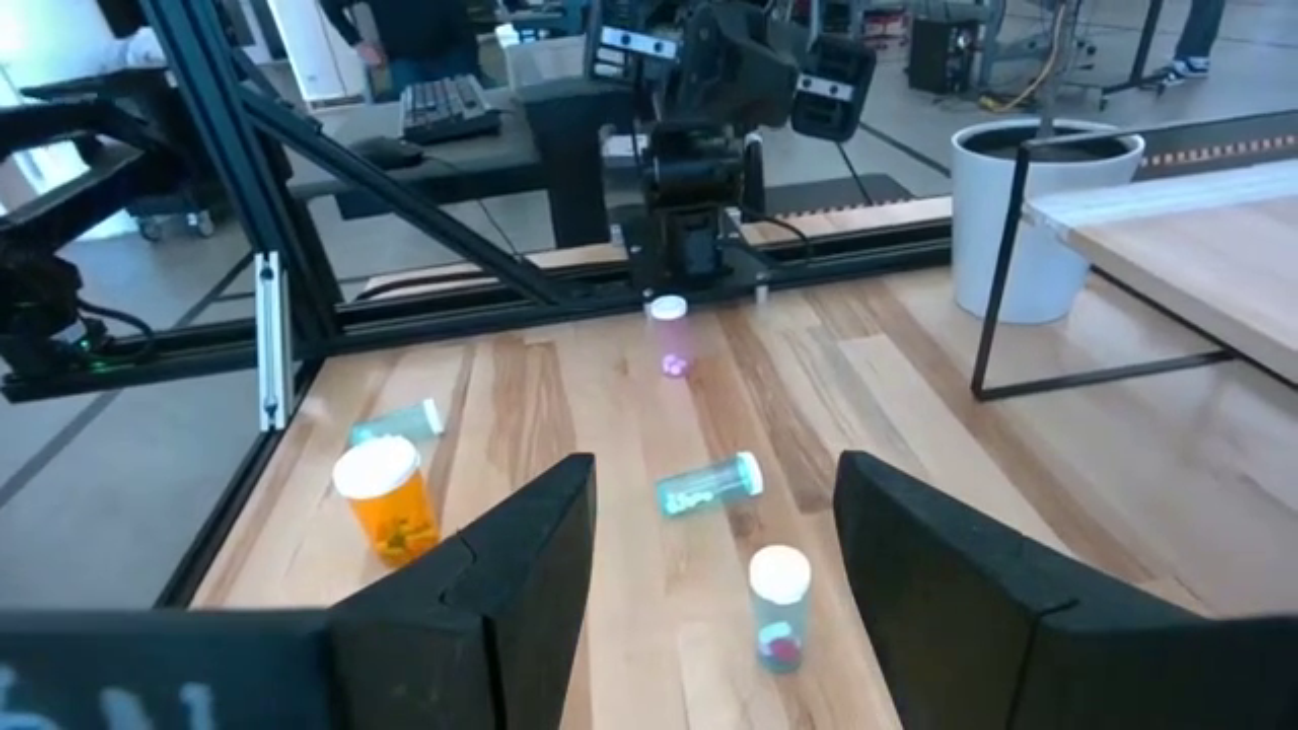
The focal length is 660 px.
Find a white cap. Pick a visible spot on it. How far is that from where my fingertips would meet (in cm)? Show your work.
Where the fingertips would meet: pixel (720, 480), depth ≈ 10.9 cm
White cap: pixel (777, 566), depth ≈ 29.0 cm
Forward = object depth − fingertip depth = 29.0 − 10.9 = 18.1 cm
Right of the fingertips ≈ 4.3 cm
Down from the fingertips ≈ 6.9 cm
Distance = √(forward² + right² + down²) = √(18.1² + 4.3² + 6.9²) = 19.8 cm
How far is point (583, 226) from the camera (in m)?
1.010
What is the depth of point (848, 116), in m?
0.437
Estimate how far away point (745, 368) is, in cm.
53.6
